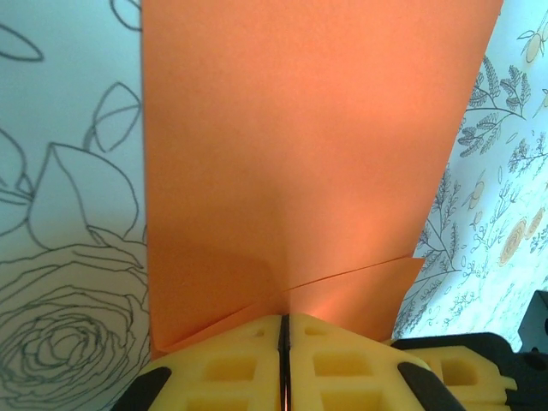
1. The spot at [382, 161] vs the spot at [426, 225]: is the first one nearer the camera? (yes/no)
yes
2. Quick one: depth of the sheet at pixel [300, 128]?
0.073 m
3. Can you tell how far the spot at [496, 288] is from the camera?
0.246 m
